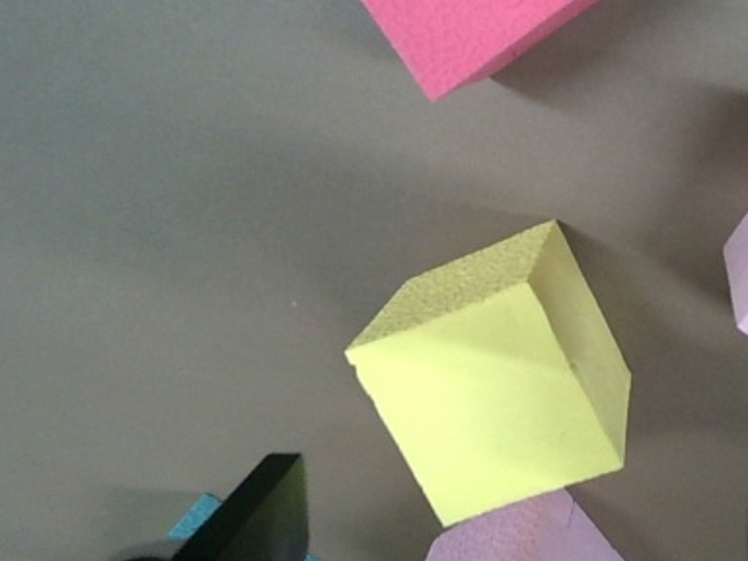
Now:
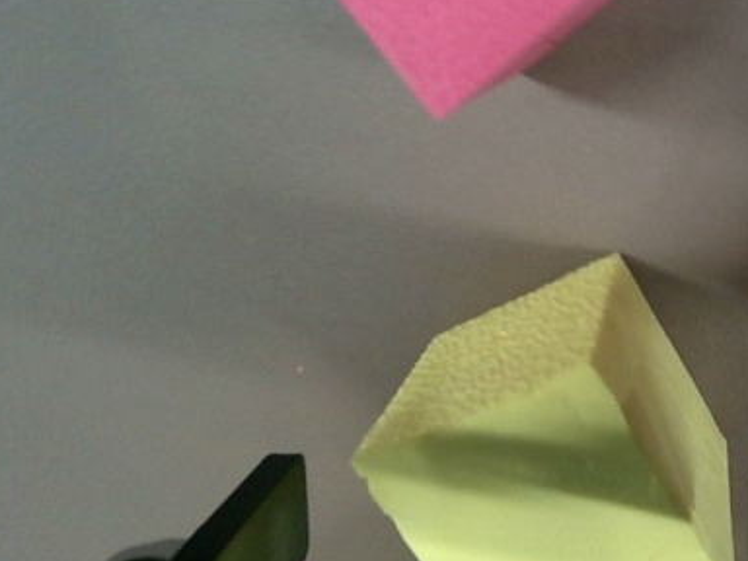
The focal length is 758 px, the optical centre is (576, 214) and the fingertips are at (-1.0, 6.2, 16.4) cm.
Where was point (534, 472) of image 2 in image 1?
[481, 363]
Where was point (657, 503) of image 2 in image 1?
[569, 391]
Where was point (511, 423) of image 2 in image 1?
[467, 325]
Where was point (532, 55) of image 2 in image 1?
[501, 64]
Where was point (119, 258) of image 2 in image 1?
[150, 203]
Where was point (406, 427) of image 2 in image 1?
[387, 329]
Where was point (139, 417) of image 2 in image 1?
[150, 340]
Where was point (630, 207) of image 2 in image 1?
[565, 185]
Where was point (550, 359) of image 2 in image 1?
[498, 282]
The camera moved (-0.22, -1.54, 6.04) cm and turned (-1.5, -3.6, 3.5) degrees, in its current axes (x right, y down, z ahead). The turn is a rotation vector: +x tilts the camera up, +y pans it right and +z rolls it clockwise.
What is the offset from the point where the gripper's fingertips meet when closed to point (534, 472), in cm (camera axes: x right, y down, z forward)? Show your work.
Match in image 1: (481, 363)
Lens distortion: small
Corrected for the turn = (481, 363) rotated by (1.5, 3.6, -3.5) degrees = (538, 346)
Parallax in y = 346 - 472 = -126 px
Pixels from centre = 346 - 214 = 132 px
Depth = (focal length · move down - pixels from centre · move ahead) / parallax = (758 · (-1.54) - 132 · 6.04) / (-126) = (-1167.32 - 797.28) / (-126) = -1964.6 / (-126) = 15.6 cm
Right of the camera = (x - centre x) · depth / focal length = (534 - 576) · 15.6 / 758 = -0.9 cm
Down from the camera = (y - centre y) · depth / focal length = (472 - 214) · 15.6 / 758 = 5.3 cm
Offset = (right, down, depth) - fingertips = (-0.9, 5.3, 15.6) - (-1.0, 6.2, 16.4) = (0.1, -0.9, -0.8) cm
If I closed now, would that point be between the fingertips? yes
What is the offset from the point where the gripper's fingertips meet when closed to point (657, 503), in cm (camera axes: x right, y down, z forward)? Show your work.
Match in image 1: (569, 391)
Lens distortion: small
Corrected for the turn = (569, 391) rotated by (1.5, 3.6, -3.5) degrees = (627, 369)
Parallax in y = 369 - 503 = -134 px
Pixels from centre = 369 - 214 = 155 px
Depth = (focal length · move down - pixels from centre · move ahead) / parallax = (758 · (-1.54) - 155 · 6.04) / (-134) = (-1167.32 - 936.2) / (-134) = -2103.52 / (-134) = 15.7 cm
Right of the camera = (x - centre x) · depth / focal length = (657 - 576) · 15.7 / 758 = 1.7 cm
Down from the camera = (y - centre y) · depth / focal length = (503 - 214) · 15.7 / 758 = 6.0 cm
Offset = (right, down, depth) - fingertips = (1.7, 6.0, 15.7) - (-1.0, 6.2, 16.4) = (2.7, -0.2, -0.7) cm
If I closed now, would that point be between the fingertips? maybe
